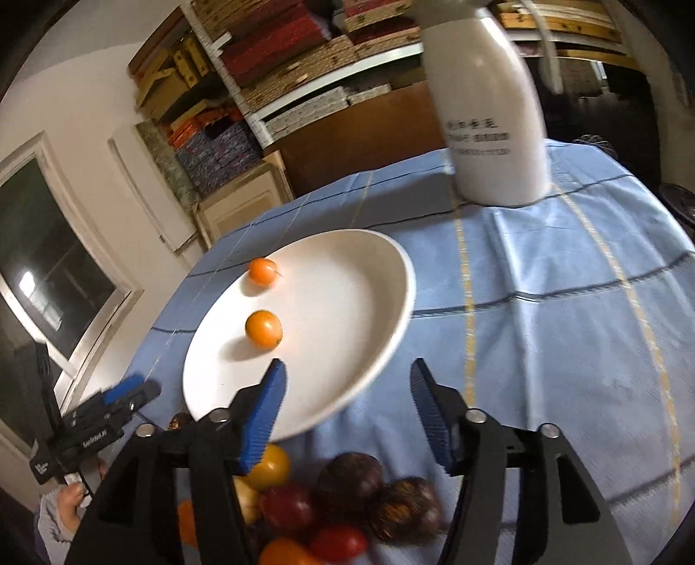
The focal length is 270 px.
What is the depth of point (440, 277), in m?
0.240
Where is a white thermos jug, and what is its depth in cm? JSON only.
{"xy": [481, 83], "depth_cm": 18.8}
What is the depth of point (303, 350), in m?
0.238
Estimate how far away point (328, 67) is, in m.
0.763
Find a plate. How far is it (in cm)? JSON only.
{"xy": [341, 299], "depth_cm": 26.7}
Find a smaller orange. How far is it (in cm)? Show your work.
Position in the image: (264, 330)
Opposite edges: (250, 315), (279, 343)
Span in the image = √((279 - 250)² + (343 - 315)²) = 40 px
True span ≈ 3.9 cm
Depth = focal length × true span / span in the image = 270 × 3.9 / 40 = 26.3 cm
